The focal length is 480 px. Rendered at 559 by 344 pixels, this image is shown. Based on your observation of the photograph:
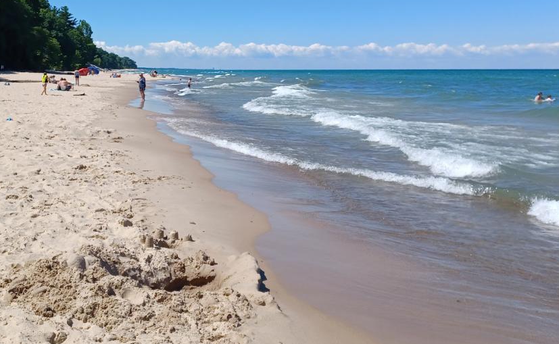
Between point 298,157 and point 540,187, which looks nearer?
point 540,187

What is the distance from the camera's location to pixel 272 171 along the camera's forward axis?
1129cm

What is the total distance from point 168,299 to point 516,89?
56.6 m

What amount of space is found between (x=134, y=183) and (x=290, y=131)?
1083 cm

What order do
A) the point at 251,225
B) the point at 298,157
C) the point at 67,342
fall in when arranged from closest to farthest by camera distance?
1. the point at 67,342
2. the point at 251,225
3. the point at 298,157

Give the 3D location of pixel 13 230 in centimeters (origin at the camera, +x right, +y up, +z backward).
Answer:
(-322, -71, -546)

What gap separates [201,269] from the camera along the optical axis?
517cm

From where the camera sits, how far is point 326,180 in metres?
10.6

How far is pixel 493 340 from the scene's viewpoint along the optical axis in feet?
15.2

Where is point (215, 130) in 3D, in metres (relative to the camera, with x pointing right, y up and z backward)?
(-2.48, 1.60, -18.32)

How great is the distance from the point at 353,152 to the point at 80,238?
9.94 meters

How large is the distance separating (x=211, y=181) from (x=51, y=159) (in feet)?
11.0

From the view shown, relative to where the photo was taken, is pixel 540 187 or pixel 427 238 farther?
pixel 540 187

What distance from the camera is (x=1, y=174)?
7851mm

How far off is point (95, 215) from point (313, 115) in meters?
18.5

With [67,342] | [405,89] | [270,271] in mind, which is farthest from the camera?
[405,89]

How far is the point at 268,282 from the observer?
531 cm

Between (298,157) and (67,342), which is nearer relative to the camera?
(67,342)

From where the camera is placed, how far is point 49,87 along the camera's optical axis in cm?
3308

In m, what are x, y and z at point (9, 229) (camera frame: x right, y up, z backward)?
(-3.27, -0.70, -5.47)

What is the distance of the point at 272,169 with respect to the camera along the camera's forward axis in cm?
1144

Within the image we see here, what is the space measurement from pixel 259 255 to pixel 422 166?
7.46 metres

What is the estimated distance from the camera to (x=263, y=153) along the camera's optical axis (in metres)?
13.5
